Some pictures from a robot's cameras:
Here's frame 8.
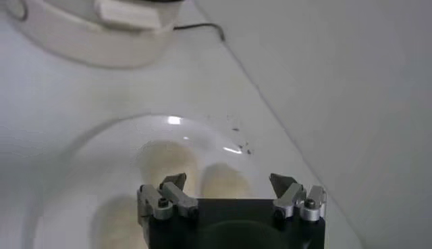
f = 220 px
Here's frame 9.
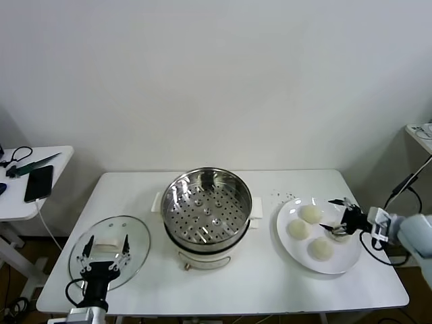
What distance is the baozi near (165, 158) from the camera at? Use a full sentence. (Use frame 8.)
The depth of the baozi near (165, 158) is 33.8 cm.
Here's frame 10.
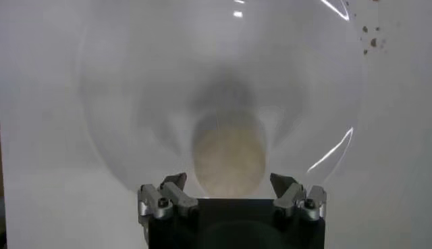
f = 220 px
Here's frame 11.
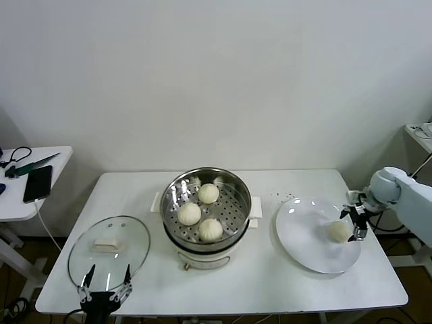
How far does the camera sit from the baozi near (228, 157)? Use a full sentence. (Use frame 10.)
The baozi near (228, 157) lies at roughly 26.5 cm from the camera.
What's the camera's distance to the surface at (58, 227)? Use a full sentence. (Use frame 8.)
Measured from the camera, the surface at (58, 227) is 23.6 cm away.
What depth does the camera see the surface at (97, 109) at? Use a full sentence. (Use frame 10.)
The range from the camera to the surface at (97, 109) is 23.9 cm.
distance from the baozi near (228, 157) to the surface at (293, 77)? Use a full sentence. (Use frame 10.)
distance from the baozi near (228, 157) to the surface at (293, 77) is roughly 12.4 cm
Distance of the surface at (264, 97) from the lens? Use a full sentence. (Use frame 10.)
From where the picture was taken, the surface at (264, 97) is about 26.7 cm away.
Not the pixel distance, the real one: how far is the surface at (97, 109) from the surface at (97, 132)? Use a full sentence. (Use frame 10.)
The real-world distance between the surface at (97, 109) and the surface at (97, 132) is approximately 2.6 cm.
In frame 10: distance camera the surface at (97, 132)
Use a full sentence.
The camera is separated from the surface at (97, 132) by 24.1 cm.
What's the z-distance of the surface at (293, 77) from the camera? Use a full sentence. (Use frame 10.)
From the lens, the surface at (293, 77) is about 26.9 cm away.
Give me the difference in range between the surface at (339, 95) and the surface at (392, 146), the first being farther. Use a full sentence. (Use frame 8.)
The range offset of the surface at (339, 95) beyond the surface at (392, 146) is 6.2 cm.
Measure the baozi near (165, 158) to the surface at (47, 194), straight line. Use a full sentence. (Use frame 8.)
As the crow flies, the baozi near (165, 158) to the surface at (47, 194) is 14.7 cm.
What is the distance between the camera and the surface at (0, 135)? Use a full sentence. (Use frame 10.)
The surface at (0, 135) is at a depth of 23.9 cm.
